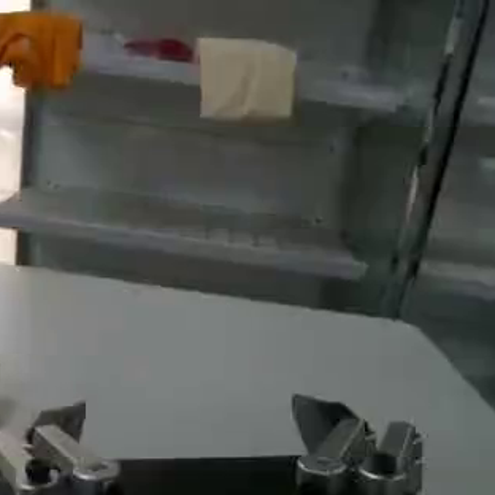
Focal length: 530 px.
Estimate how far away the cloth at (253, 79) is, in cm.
107.7
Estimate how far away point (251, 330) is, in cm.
57.1
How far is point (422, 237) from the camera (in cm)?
105.6
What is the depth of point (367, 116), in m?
1.38
